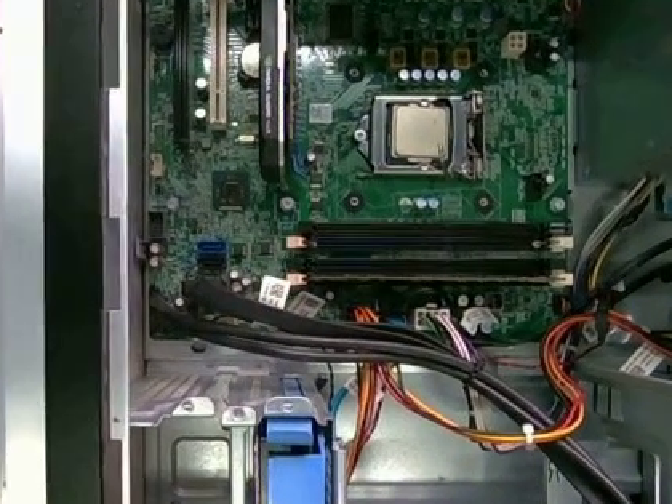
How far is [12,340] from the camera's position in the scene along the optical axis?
1.188 ft

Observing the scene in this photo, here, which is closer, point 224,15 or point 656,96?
point 656,96

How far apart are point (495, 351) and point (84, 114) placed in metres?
0.267

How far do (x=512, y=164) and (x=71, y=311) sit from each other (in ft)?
0.894

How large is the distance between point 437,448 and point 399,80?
21.8cm

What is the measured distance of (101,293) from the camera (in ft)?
0.668

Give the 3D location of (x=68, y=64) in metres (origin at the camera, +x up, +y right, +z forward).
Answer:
(0.062, -0.089, 0.207)

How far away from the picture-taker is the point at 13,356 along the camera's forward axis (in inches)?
14.23

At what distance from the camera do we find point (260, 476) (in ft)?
0.728

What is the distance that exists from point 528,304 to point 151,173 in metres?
0.232

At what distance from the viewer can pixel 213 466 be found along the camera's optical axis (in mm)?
365

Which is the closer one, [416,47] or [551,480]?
[551,480]

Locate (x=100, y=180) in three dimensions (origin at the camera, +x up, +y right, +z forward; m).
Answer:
(0.024, -0.078, 0.206)

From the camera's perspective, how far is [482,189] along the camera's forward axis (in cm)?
38.1

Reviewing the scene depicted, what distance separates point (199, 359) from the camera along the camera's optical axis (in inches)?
14.21

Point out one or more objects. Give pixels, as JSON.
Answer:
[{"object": "cables", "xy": [522, 408]}]

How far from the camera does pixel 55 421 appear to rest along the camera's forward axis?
0.197 metres
